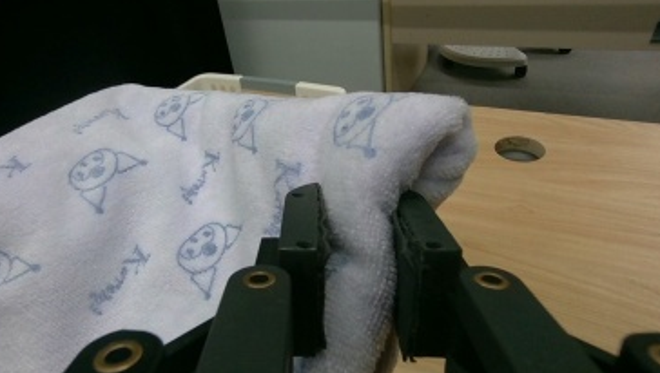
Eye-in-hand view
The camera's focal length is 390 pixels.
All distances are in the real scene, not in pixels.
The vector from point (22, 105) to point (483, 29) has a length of 137 cm.
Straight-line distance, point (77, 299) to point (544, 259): 31 cm.
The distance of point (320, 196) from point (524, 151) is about 39 cm.
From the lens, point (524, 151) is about 42 cm away.
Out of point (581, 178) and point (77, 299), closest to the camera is point (77, 299).
